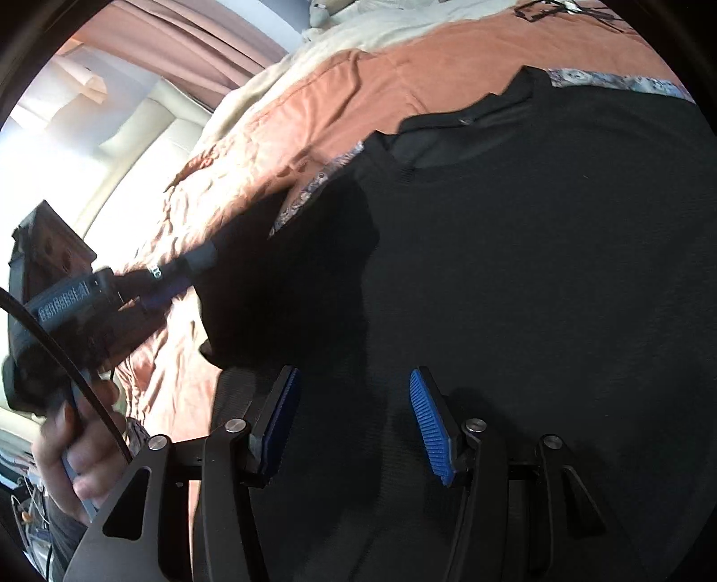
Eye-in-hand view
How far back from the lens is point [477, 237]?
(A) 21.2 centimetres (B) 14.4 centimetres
B
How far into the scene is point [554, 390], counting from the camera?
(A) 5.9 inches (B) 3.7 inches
B
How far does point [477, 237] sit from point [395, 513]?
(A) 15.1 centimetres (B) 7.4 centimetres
A
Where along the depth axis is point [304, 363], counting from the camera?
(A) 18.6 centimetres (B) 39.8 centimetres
A
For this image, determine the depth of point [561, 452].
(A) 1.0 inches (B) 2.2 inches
B
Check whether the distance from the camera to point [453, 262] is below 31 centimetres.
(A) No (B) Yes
B
